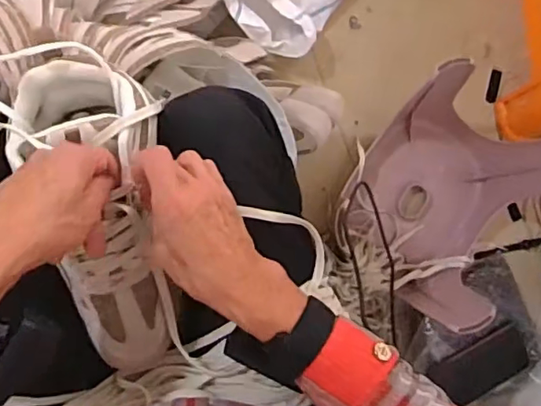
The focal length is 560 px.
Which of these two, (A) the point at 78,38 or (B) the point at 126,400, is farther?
(A) the point at 78,38

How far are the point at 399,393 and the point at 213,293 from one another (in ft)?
0.461

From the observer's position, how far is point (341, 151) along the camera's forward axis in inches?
36.60

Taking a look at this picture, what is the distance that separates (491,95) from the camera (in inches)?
38.14

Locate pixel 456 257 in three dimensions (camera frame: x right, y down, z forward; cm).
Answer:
(29.6, 8.7, 89.9)

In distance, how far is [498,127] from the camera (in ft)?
3.200

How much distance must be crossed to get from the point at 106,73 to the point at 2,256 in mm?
183

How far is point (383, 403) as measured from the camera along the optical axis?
1.229 feet

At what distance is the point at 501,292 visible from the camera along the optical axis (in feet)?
2.979

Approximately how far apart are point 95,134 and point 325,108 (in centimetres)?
41.2

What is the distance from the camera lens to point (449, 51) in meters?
0.975

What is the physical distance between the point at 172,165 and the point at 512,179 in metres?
0.686

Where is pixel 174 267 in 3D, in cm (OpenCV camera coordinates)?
(-6.4, 4.4, 37.9)

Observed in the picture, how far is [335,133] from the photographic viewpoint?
930 millimetres

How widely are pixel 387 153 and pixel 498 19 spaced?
1.062 feet

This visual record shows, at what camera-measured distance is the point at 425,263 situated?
91.7cm

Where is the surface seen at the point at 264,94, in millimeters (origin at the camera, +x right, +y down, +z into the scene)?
(-7, -125, 655)

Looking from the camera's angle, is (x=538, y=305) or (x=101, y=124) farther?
(x=538, y=305)

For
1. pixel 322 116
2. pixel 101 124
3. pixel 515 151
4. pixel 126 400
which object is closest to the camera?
pixel 101 124

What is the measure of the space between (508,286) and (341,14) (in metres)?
0.518

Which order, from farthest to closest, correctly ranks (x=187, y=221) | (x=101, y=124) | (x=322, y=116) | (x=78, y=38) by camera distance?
1. (x=322, y=116)
2. (x=78, y=38)
3. (x=101, y=124)
4. (x=187, y=221)

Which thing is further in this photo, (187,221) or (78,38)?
(78,38)

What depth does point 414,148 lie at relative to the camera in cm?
98.2
